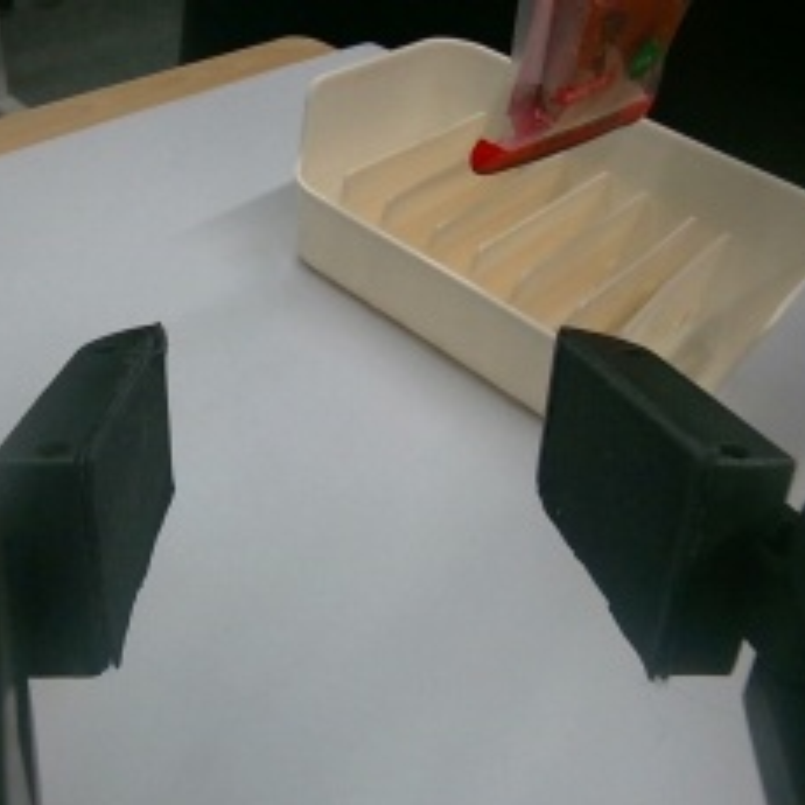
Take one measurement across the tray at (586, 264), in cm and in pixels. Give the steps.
True span: about 24.3 cm
Edge pixels: (303, 137), (757, 339)
Apparent span = sqrt((757 - 303)^2 + (339 - 137)^2) = 497 px
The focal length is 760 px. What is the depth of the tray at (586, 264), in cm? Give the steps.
Distance from the camera = focal length * true span / apparent span = 760 * 24.3 / 497 = 37.2 cm
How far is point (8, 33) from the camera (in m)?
2.081
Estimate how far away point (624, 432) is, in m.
0.089
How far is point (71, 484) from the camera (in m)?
0.077
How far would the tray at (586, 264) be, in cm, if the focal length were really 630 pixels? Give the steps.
Distance from the camera = focal length * true span / apparent span = 630 * 24.3 / 497 = 30.8 cm
